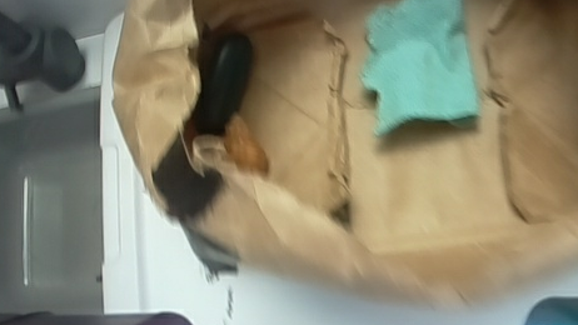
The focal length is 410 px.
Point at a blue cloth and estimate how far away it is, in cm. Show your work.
Position in the image: (422, 55)
Edge pixels: (366, 63), (467, 49)
Apparent span = √((467 − 366)² + (63 − 49)²) = 102 px
Physical span ≈ 6.8 cm
Depth = focal length × physical span / apparent span = 410 × 6.8 / 102 = 27.3 cm
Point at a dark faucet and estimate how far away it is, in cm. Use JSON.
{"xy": [20, 53], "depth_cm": 26.9}
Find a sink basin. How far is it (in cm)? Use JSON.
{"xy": [38, 215], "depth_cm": 29.6}
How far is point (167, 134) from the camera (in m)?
0.162
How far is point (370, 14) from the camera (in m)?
0.285
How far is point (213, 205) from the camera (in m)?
0.158
